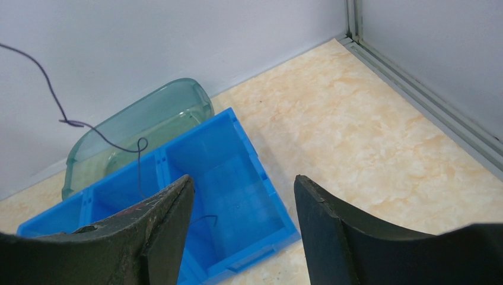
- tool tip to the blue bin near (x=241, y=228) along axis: 92 millimeters
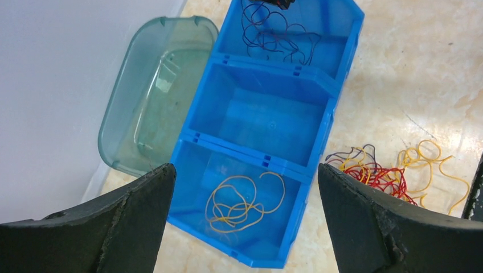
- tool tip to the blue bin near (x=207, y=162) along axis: 218 millimeters
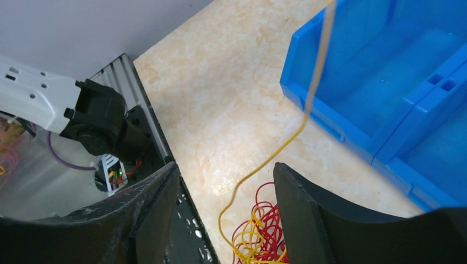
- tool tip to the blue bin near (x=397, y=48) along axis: 238 millimeters
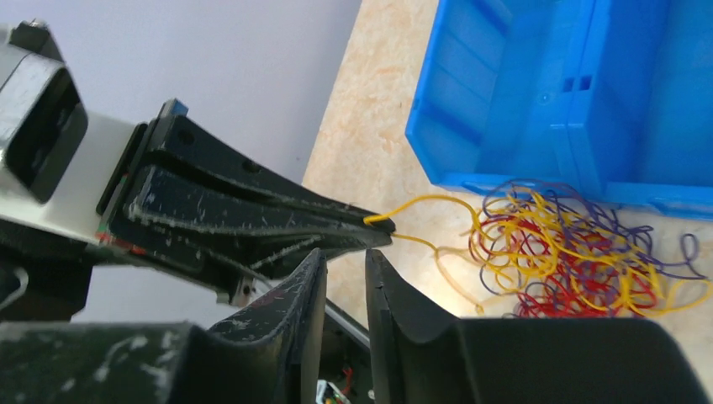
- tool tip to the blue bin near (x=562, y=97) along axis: 135 millimeters
